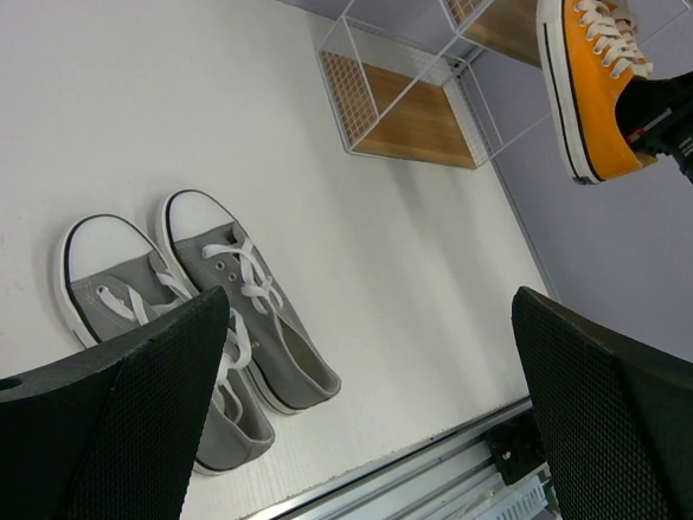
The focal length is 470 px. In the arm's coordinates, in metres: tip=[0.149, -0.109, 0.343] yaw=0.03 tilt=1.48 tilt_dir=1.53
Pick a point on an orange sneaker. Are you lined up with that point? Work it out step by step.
Orange sneaker: at (590, 64)
Spot straight below the gripper: (138, 451)
Error right in the image: about 0.277 m
Error up in the image: about 0.349 m
Image right, in the arm's axes = (cos(yaw), sin(yaw)) = (cos(0.03), sin(0.03)) = (1.000, 0.030)
Image up, in the arm's axes = (-sin(yaw), cos(yaw)) = (-0.030, 1.000)
Move = error right * image right + error up * image up = 0.277 * (1.000, 0.030) + 0.349 * (-0.030, 1.000) = (0.267, 0.357) m
Target = tip + move = (0.149, -0.109) + (0.267, 0.357) = (0.416, 0.248) m
Distance to move = sqrt(0.267^2 + 0.357^2) = 0.446 m
Lined up (within 0.02 m)? 0.446 >= 0.02, so no
